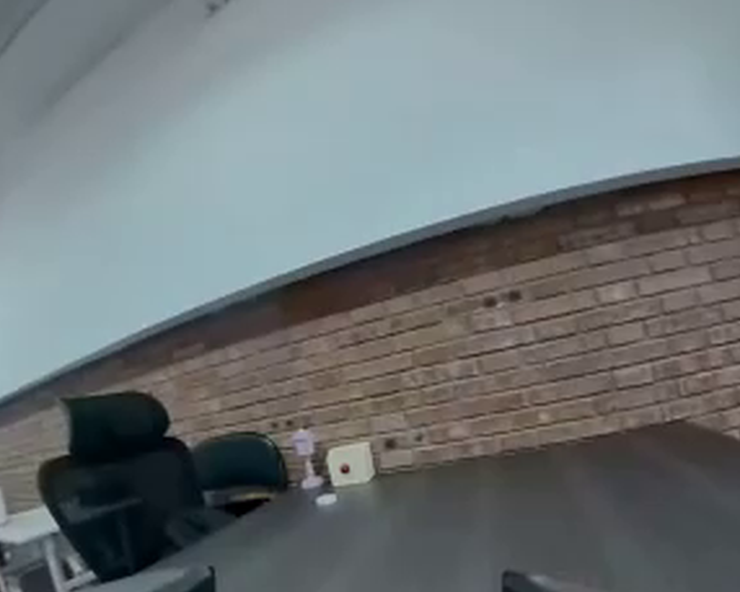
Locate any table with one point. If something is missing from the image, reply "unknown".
column 611, row 539

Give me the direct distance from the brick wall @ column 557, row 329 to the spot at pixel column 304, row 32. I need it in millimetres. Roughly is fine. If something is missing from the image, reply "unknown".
Looks like 1381 mm.

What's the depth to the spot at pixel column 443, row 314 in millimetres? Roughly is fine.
Somewhere near 1180 mm.

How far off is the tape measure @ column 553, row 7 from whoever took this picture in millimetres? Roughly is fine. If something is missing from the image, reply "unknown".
unknown

